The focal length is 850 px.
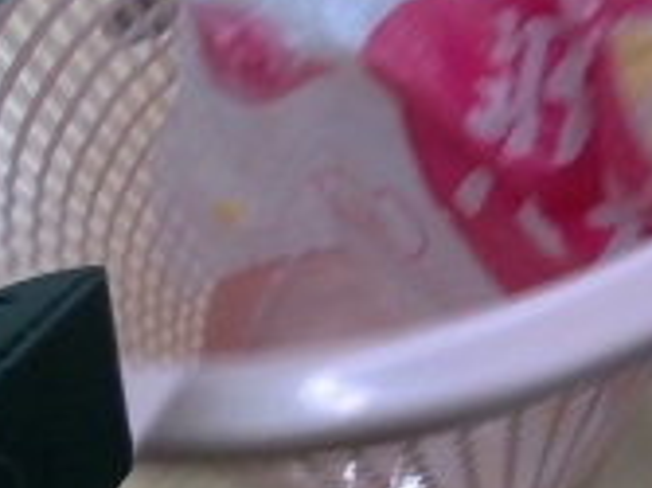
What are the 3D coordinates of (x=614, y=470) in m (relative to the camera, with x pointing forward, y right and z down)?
(0.332, 0.120, 0.094)

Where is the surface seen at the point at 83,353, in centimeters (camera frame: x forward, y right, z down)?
(8.7, -2.3, 1.1)

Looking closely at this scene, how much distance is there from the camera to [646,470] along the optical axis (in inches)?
12.93

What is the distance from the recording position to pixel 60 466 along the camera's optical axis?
0.082 m

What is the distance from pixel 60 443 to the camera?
8.2 cm

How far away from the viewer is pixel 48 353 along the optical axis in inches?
3.19

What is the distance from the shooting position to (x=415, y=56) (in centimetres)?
24.7

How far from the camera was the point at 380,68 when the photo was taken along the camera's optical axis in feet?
0.828

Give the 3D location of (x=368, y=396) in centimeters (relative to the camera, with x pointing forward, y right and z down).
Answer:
(10.5, 0.6, 1.9)

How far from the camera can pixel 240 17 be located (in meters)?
0.282

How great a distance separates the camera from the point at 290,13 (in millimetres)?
271

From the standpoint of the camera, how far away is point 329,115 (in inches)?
10.82
